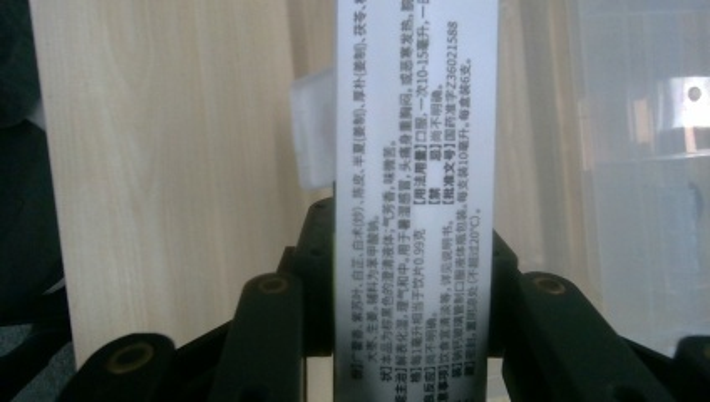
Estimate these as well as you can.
how far away is the spot at pixel column 293, row 317 from the spot at pixel column 545, row 129
(Unit: centimeters) A rough figure will do.
Answer: 32
I want to know how far the spot at pixel column 392, row 319 is from the camera. (Unit: centimeters) A rough figure will do.
Answer: 7
Measure the straight-line distance from the carton at pixel column 414, row 168 to the spot at pixel column 412, row 350. (Unit: centimeters) A rough figure will do.
Answer: 4
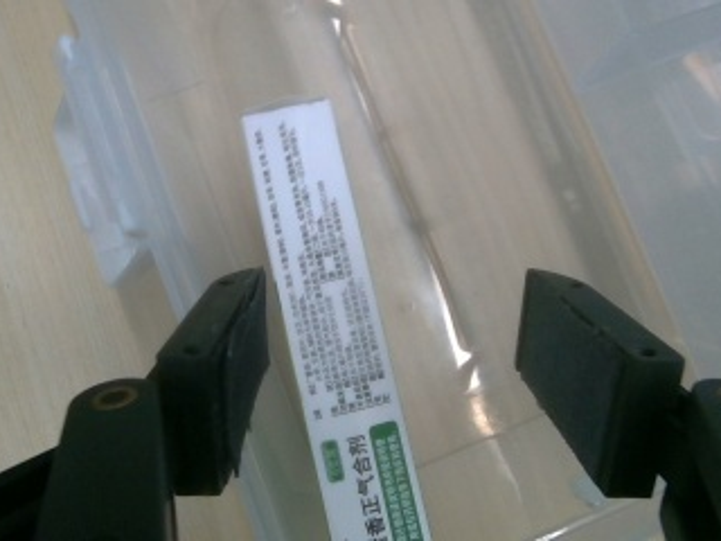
how far away is the spot at pixel column 206, row 134 from the box at pixel column 327, row 327
(Unit: centimeters) A rough figure will do.
Answer: 15
I want to know how far the box at pixel column 327, row 327 is from the camera. (Unit: centimeters) A rough figure will do.
Answer: 14
Measure the straight-line distance from the spot at pixel column 670, row 233 to the spot at pixel column 388, row 109. (Unit: centimeters) A rough figure will do.
Answer: 16
